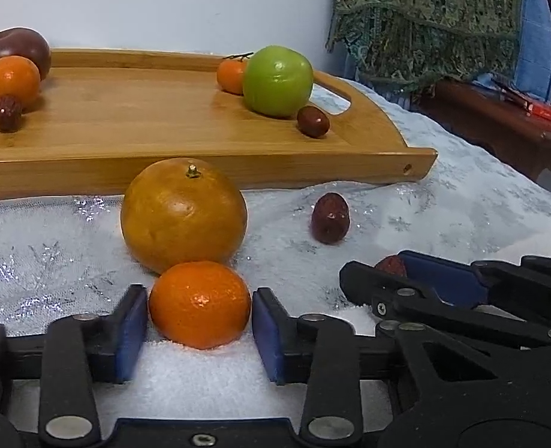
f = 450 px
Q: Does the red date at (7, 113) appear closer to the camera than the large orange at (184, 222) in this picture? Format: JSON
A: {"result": false}
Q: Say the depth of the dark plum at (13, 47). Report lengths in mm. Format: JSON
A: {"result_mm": 276}
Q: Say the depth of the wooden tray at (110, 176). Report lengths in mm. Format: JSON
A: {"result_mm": 206}
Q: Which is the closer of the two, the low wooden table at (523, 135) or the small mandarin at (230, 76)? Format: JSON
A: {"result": "small mandarin"}
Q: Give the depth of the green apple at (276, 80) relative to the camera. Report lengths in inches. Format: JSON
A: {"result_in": 13.4}
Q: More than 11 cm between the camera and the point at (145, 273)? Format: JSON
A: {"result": true}
